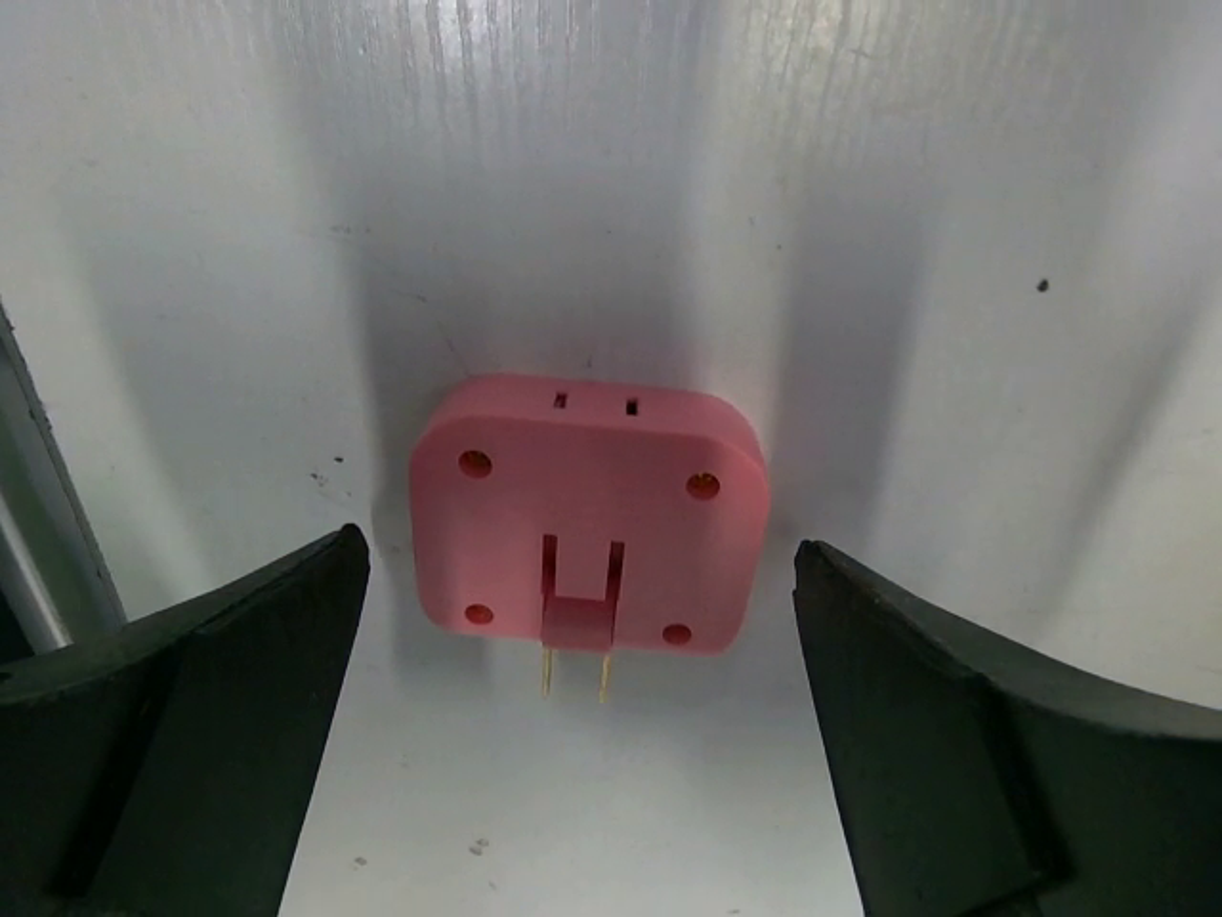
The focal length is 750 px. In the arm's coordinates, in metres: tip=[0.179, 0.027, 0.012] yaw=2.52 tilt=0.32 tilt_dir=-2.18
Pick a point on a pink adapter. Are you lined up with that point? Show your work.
Pink adapter: at (592, 514)
Spot straight below the gripper: (578, 552)
Offset right in the picture ~ 0.003 m
Offset up in the picture ~ 0.016 m
Picture right, in the arm's axes = (cos(yaw), sin(yaw)) = (cos(2.52), sin(2.52)) = (-0.813, 0.582)
Picture up, in the arm's axes = (-sin(yaw), cos(yaw)) = (-0.582, -0.813)
Move = offset right * picture right + offset up * picture up = 0.003 * (-0.813, 0.582) + 0.016 * (-0.582, -0.813) = (-0.012, -0.011) m
New position = tip + move = (0.179, 0.027) + (-0.012, -0.011) = (0.167, 0.016) m
Distance to move = sqrt((-0.012)**2 + (-0.011)**2) = 0.016 m
Lined up (within 0.02 m)? 0.016 < 0.02, so yes
